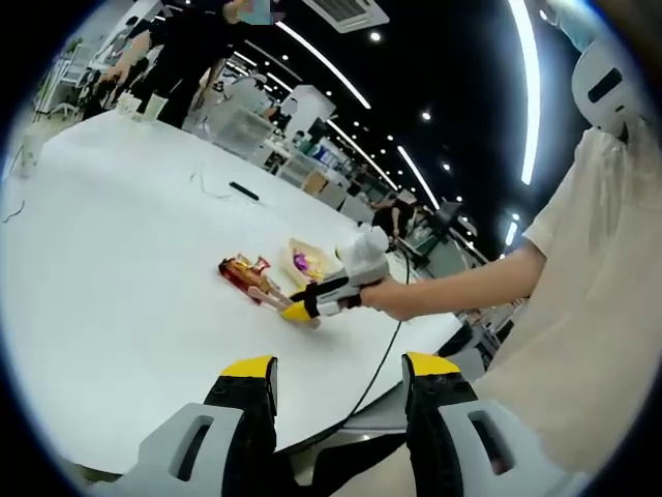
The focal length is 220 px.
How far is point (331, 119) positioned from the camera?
485.4 centimetres

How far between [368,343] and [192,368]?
376 mm

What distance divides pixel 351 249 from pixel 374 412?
259 millimetres

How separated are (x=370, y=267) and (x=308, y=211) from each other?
774mm

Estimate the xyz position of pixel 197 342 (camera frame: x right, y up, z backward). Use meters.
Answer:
(-0.163, -0.103, -0.204)

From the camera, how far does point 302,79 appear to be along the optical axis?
4.375m

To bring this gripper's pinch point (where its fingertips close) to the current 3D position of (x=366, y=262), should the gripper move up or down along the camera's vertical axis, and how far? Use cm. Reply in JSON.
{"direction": "up", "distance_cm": 3.8}

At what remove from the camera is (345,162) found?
16.059 feet

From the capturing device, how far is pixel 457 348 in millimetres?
2651

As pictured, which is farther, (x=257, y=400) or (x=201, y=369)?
(x=201, y=369)

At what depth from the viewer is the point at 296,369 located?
0.279 meters

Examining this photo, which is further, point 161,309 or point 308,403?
point 308,403

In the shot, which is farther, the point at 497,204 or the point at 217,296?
the point at 497,204

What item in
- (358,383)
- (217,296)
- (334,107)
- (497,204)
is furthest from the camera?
(334,107)

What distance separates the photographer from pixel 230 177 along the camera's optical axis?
0.692 m

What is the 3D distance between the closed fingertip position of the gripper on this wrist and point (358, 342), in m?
0.347

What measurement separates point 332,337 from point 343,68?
4637mm

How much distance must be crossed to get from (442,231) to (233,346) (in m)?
2.115

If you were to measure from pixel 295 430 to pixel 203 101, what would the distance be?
6.292 feet

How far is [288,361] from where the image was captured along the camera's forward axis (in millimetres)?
280

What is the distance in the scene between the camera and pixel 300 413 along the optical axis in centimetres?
21.8

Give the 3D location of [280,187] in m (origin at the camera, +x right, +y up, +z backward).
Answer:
(-0.280, 0.334, -1.055)

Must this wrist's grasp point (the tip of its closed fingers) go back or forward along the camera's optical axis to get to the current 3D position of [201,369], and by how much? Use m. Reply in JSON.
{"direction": "forward", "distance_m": 0.058}

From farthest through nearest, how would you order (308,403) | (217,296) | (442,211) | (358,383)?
(442,211) > (358,383) > (217,296) > (308,403)

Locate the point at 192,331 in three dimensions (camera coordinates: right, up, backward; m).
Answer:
(-0.171, -0.093, -0.210)

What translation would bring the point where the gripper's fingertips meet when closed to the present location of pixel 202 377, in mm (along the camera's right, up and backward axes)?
(-140, -81, -51)

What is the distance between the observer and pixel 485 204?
3923 millimetres
